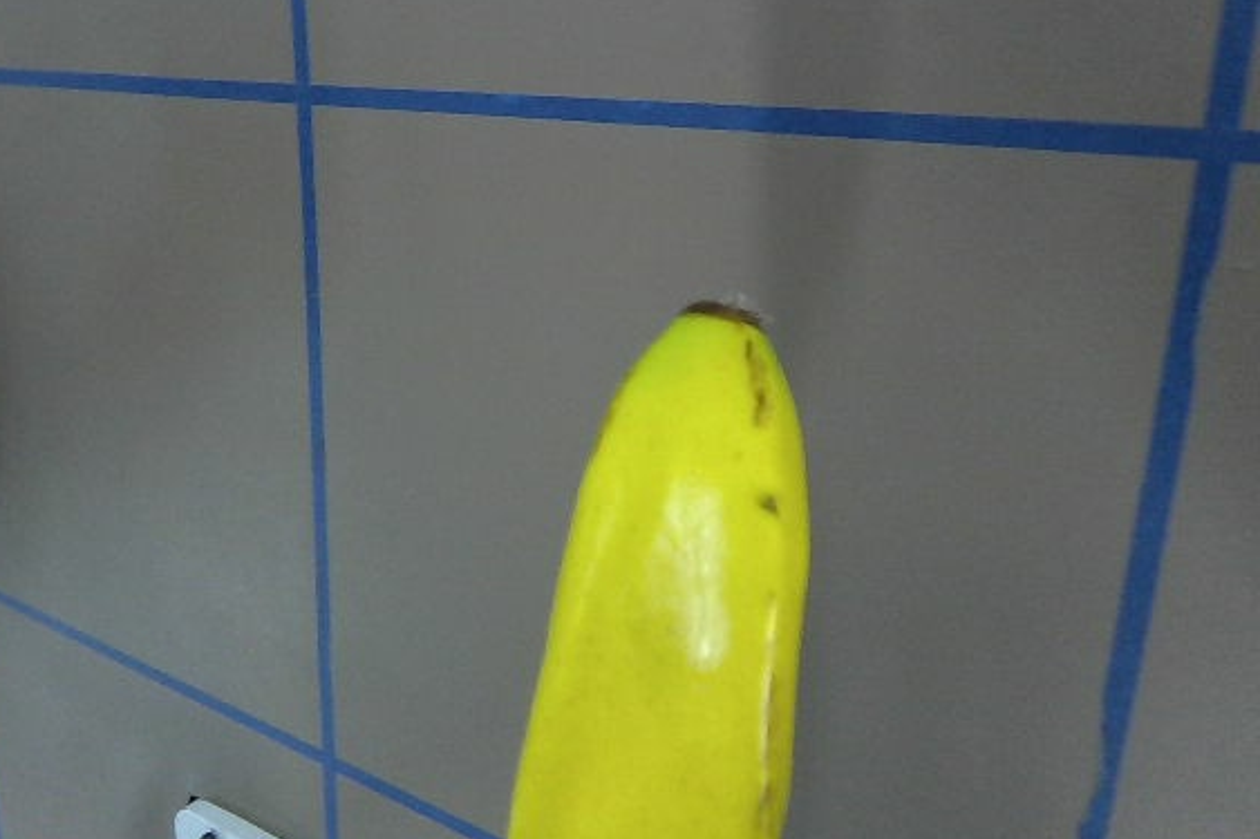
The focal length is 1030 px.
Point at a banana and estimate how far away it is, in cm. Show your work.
Position in the image: (656, 759)
Endpoints: (557, 583), (802, 623)
Apparent span = √((802 - 557)² + (623 - 583)²) = 248 px
True span ≈ 3.5 cm
Depth = focal length × true span / apparent span = 1030 × 3.5 / 248 = 14.5 cm
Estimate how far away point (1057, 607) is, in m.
0.381
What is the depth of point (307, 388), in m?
0.569
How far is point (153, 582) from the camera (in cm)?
68.9
